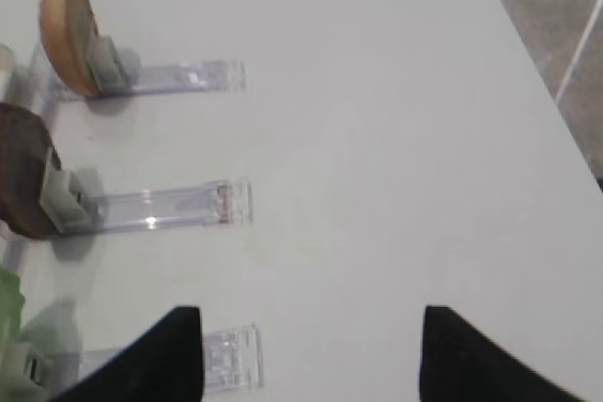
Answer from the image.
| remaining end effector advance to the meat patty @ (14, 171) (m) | 0.201 |
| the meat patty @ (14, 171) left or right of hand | left |
